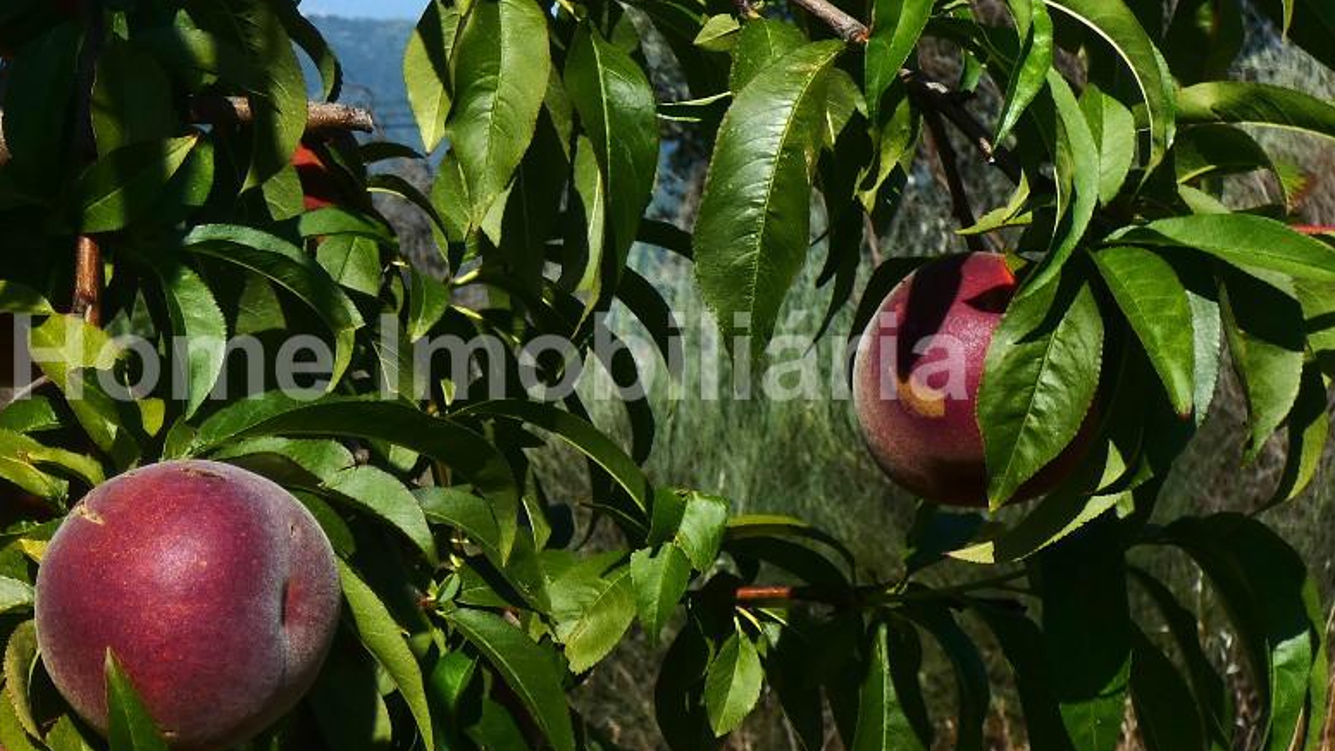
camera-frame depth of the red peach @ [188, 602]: 37.8 inches
